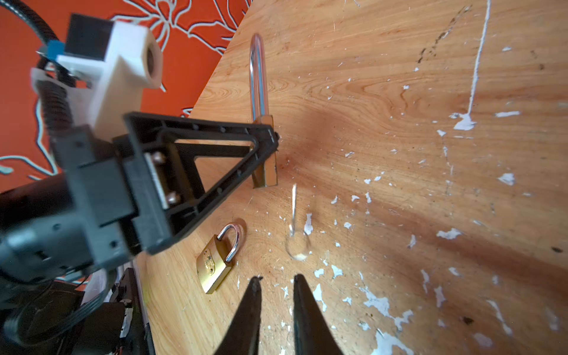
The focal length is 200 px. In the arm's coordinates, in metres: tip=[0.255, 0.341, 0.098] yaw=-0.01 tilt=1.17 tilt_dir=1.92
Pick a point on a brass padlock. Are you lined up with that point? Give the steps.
Brass padlock: pixel (214, 259)
Going straight down, the gripper lands at: (345, 292)
Error right in the image ~ -0.144 m
Error up in the image ~ 0.037 m
Image right, in the arm's axes = (cos(yaw), sin(yaw)) = (cos(-0.01), sin(-0.01)) = (1.000, -0.010)
Image up, in the arm's axes = (-sin(yaw), cos(yaw)) = (0.010, 1.000)
Move = error right * image right + error up * image up = -0.144 * (1.000, -0.010) + 0.037 * (0.010, 1.000) = (-0.144, 0.038) m
Goal = tip + move = (0.255, 0.341) + (-0.144, 0.038) = (0.111, 0.379) m
Distance to move = sqrt((-0.144)**2 + 0.038**2) = 0.149 m
Lined up (within 0.02 m)? 0.149 >= 0.02, so no
